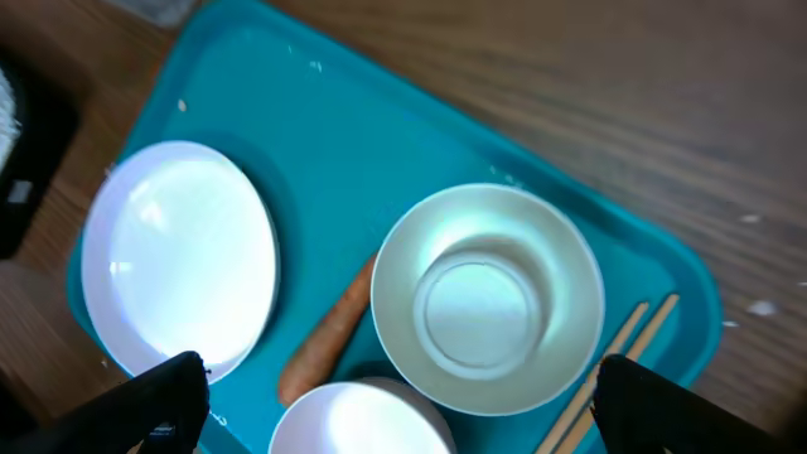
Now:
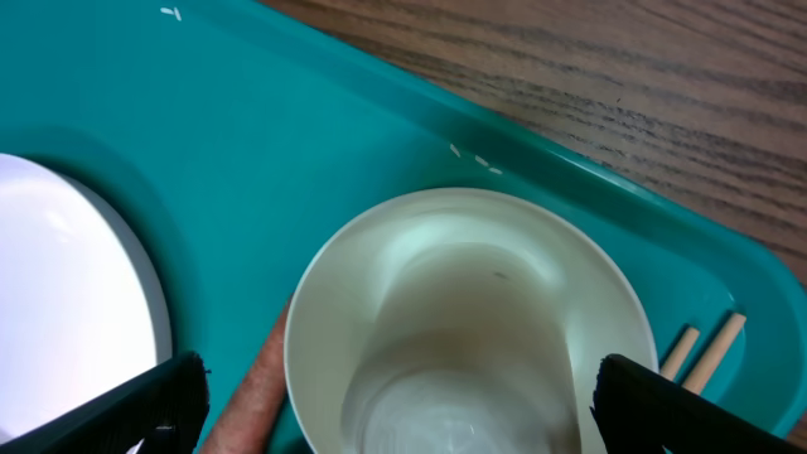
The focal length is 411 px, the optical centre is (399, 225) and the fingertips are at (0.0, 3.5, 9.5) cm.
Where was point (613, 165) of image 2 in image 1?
[597, 189]
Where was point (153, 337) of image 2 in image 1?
[274, 269]
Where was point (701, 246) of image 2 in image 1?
[651, 245]
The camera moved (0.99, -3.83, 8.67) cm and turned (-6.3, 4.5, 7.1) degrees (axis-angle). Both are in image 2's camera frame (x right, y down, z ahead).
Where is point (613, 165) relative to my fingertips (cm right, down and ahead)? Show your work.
Match in image 1: (597, 189)
Lens distortion: small
Without the rotation = (597, 189) rotated by (6.3, -4.5, -7.1) degrees = (553, 123)
Parallax in x = 553 - 613 = -60 px
Pixels from centre = 553 - 399 = 154 px
Depth = (focal length * move right - pixels from centre * move ahead) / parallax = (411 * 0.99 - 154 * 8.67) / (-60) = (406.89 - 1335.18) / (-60) = -928.29 / (-60) = 15.5 cm
Right of the camera = (x - centre x) * depth / focal length = (613 - 399) * 15.5 / 411 = 8.1 cm
Down from the camera = (y - centre y) * depth / focal length = (165 - 225) * 15.5 / 411 = -2.3 cm
From the fingertips = (right, down, depth) - fingertips = (8.1, -2.3, 15.5) - (0.0, 3.5, 9.5) = (8.1, -5.8, 6.0) cm
If I closed now, would that point be between the fingertips? no
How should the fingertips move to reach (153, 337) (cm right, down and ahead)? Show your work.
Match in image 1: (274, 269)
Lens distortion: small
Without the rotation = (274, 269) rotated by (6.3, -4.5, -7.1) degrees = (243, 242)
Parallax in y = 242 - 337 = -95 px
Pixels from centre = 242 - 225 = 17 px
Depth = (focal length * move down - pixels from centre * move ahead) / parallax = (411 * (-3.83) - 17 * 8.67) / (-95) = (-1574.13 - 147.39) / (-95) = -1721.52 / (-95) = 18.1 cm
Right of the camera ~ -11.0 cm
Down from the camera ~ 5.0 cm
From the fingertips = (right, down, depth) - fingertips = (-11.0, 5.0, 18.1) - (0.0, 3.5, 9.5) = (-11.0, 1.5, 8.6) cm
If I closed now, would that point be between the fingertips? no
